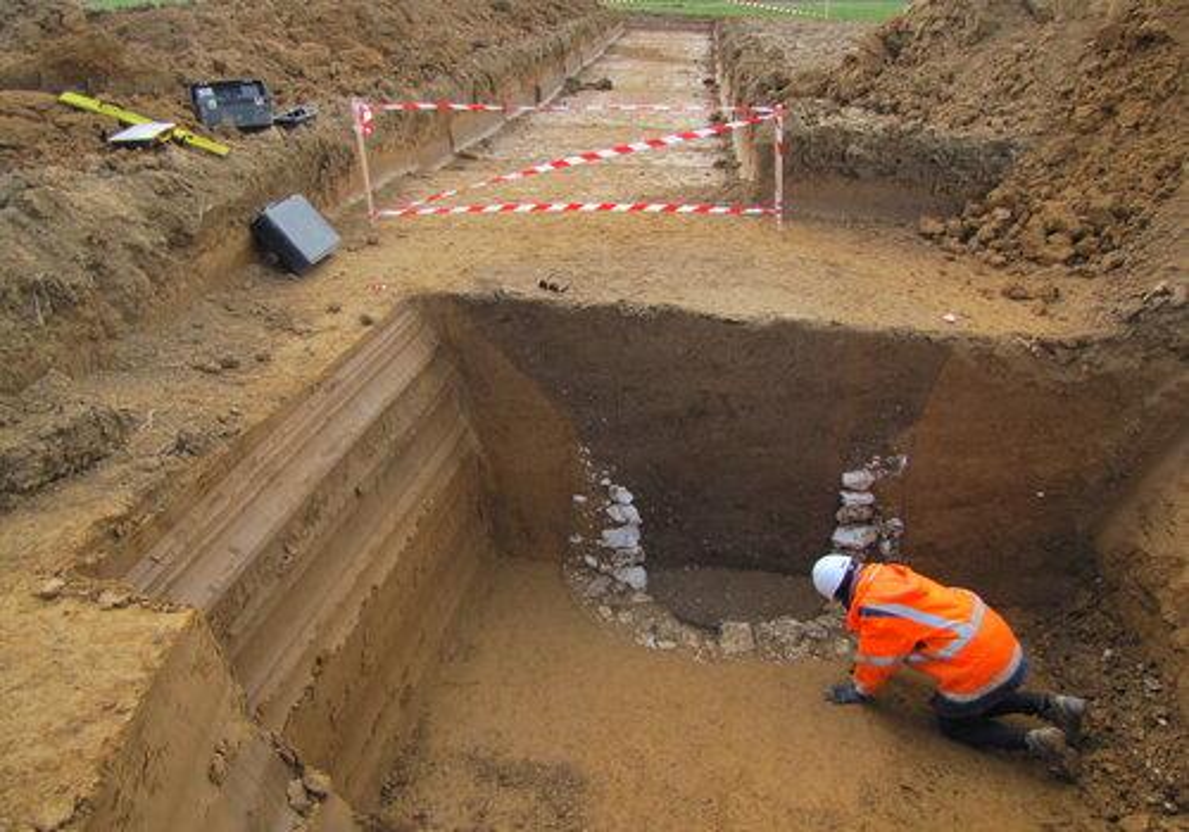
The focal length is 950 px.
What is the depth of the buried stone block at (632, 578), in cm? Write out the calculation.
Edge pixels: (613, 576), (647, 576)
True size: about 24.8 cm
Size in pixels = 647 - 613 = 34 px
Depth = focal length * true size / size in pixels = 950 * 24.8 / 34 = 692.9 cm
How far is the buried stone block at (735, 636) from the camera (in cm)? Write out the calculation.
Edge pixels: (718, 639), (755, 639)
True size: about 24.7 cm
Size in pixels = 755 - 718 = 37 px
Depth = focal length * true size / size in pixels = 950 * 24.7 / 37 = 634.2 cm
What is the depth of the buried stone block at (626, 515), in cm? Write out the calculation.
Edge pixels: (606, 513), (640, 514)
True size: about 24.9 cm
Size in pixels = sqrt((640 - 606)^2 + (514 - 513)^2) = 34 px
Depth = focal length * true size / size in pixels = 950 * 24.9 / 34 = 695.7 cm
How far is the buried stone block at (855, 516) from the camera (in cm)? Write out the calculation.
Edge pixels: (835, 516), (875, 514)
True size: about 28.1 cm
Size in pixels = sqrt((875 - 835)^2 + (516 - 514)^2) = 40 px
Depth = focal length * true size / size in pixels = 950 * 28.1 / 40 = 667.4 cm
